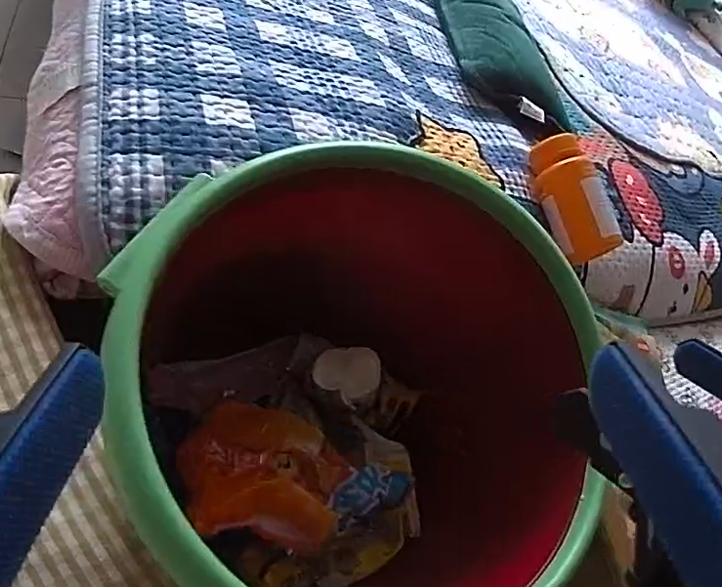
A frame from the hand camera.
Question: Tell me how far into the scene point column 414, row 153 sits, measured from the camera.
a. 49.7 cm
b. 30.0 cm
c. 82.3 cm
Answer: b

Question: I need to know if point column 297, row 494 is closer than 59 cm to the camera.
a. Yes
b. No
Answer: a

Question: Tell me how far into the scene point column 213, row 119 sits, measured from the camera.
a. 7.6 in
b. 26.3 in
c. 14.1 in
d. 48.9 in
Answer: c

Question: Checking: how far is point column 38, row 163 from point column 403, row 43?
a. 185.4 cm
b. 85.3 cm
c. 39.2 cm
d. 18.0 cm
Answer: c

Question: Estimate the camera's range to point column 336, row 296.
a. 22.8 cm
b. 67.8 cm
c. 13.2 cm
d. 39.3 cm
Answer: d

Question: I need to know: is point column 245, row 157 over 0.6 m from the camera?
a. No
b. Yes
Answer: a

